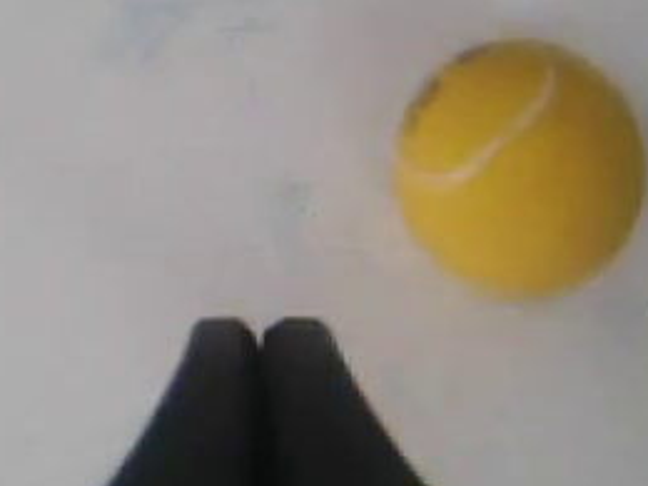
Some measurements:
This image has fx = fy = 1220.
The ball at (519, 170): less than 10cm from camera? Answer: No.
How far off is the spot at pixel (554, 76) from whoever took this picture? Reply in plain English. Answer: The depth at the spot at pixel (554, 76) is 28.3cm.
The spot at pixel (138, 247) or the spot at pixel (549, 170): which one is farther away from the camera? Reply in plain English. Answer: Between the spot at pixel (549, 170) and the spot at pixel (138, 247), the one that lies farther from the camera is the spot at pixel (138, 247).
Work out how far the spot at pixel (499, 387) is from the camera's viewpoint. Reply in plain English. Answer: The depth of the spot at pixel (499, 387) is 31.8cm.
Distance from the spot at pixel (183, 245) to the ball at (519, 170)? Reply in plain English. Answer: The Euclidean distance from the ball at (519, 170) to the spot at pixel (183, 245) measures 9.4cm.
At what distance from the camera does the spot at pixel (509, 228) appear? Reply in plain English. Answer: In this image, the depth of the spot at pixel (509, 228) is roughly 28.3cm.
